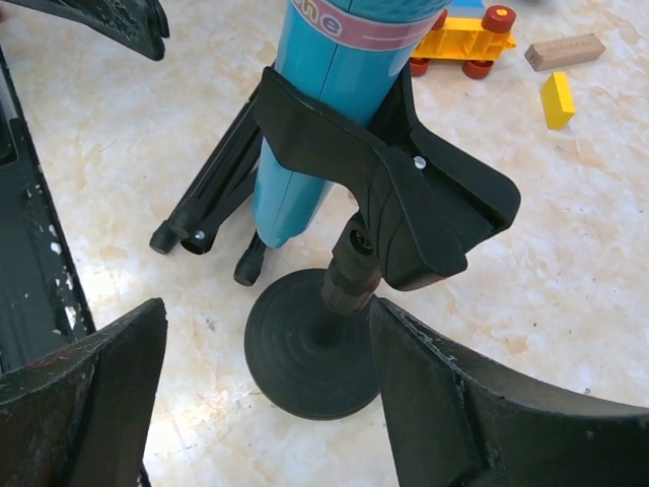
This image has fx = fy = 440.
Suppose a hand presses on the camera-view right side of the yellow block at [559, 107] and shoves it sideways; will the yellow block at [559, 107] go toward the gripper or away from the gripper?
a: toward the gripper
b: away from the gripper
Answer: a
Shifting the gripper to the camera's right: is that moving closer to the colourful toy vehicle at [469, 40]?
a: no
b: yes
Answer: b
